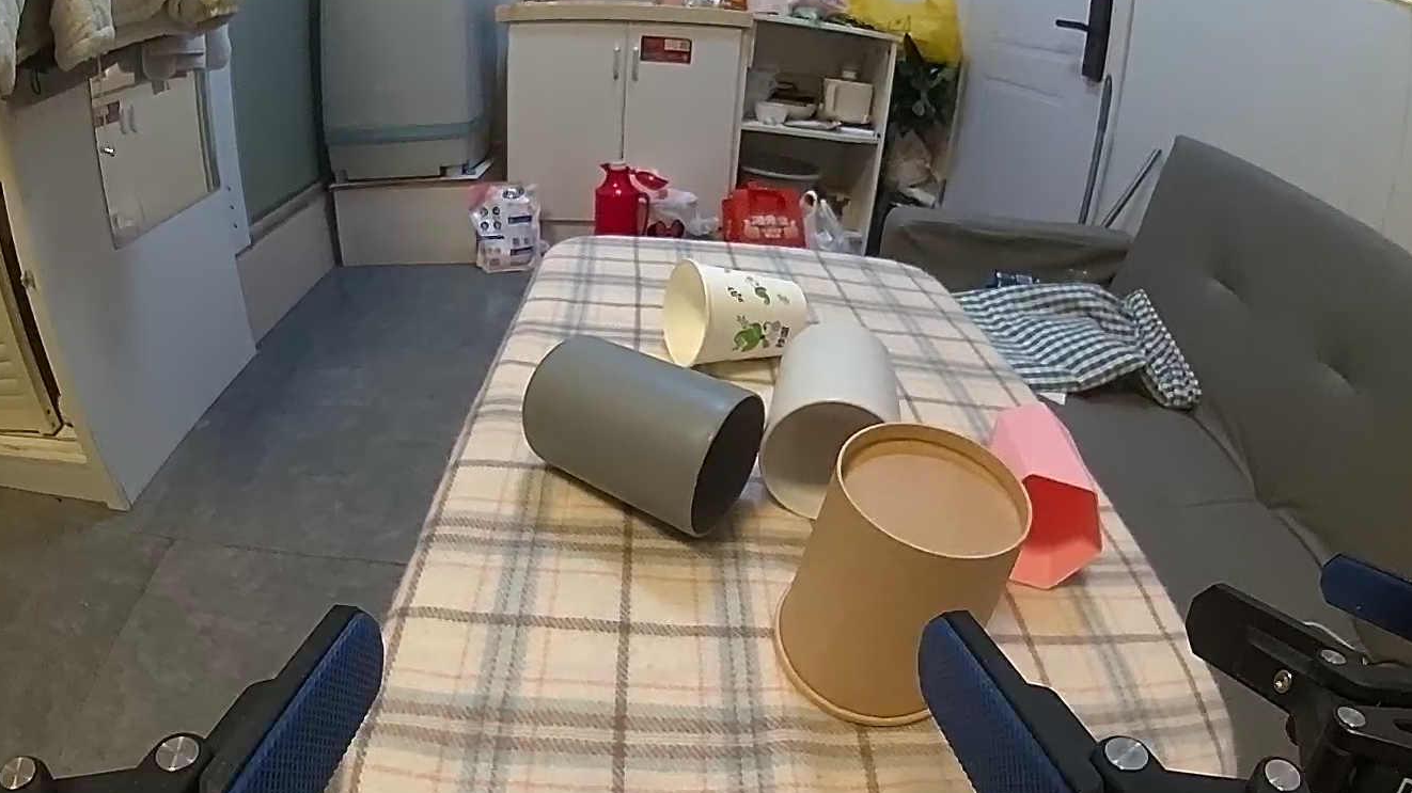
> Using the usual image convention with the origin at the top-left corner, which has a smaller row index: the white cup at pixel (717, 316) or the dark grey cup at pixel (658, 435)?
The white cup
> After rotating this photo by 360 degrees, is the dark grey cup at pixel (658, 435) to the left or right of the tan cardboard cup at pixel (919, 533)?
Left
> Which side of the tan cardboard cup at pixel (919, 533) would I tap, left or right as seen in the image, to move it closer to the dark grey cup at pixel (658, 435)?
Right
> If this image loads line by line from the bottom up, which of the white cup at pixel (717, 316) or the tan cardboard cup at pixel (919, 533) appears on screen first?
The tan cardboard cup
